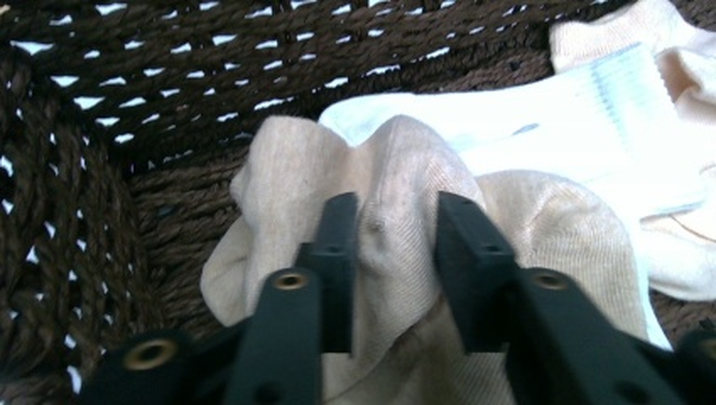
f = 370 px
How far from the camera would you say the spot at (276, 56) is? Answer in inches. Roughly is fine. The spot at (276, 56) appears at a camera distance of 5 inches.
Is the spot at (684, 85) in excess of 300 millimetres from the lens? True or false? False
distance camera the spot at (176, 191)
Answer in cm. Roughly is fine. The spot at (176, 191) is at a depth of 15 centimetres.
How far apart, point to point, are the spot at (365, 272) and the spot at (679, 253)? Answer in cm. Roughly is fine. The distance separating the spot at (365, 272) and the spot at (679, 253) is roughly 13 centimetres.
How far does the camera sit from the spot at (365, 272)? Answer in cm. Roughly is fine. In this image, the depth of the spot at (365, 272) is roughly 9 centimetres.
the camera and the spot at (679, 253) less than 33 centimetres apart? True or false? True
